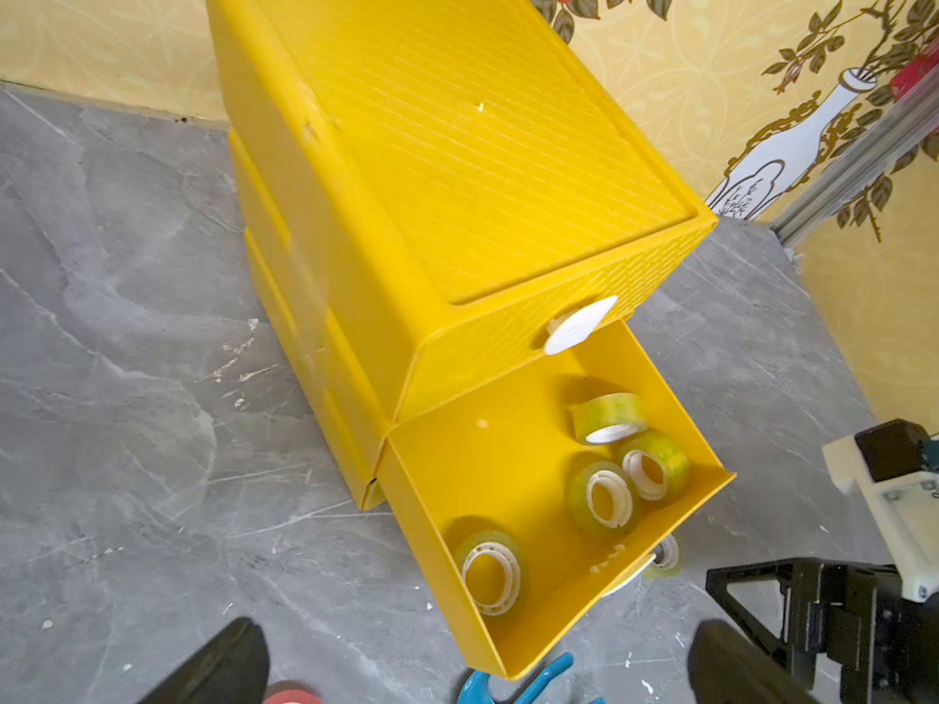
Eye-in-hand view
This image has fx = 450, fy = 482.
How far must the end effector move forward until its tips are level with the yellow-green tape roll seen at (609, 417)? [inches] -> 7.9 in more.
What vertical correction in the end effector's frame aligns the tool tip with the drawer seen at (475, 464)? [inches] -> In the gripper frame, the vertical correction needed to align with the drawer seen at (475, 464) is 3.4 in down.
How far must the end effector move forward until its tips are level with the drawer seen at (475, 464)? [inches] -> 7.1 in more.
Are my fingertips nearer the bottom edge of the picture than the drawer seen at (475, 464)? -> Yes.
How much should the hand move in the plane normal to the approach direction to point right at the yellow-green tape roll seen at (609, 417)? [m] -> Aligning the claw with the yellow-green tape roll seen at (609, 417) in the end effector's frame takes 0.093 m right and 0.063 m down.
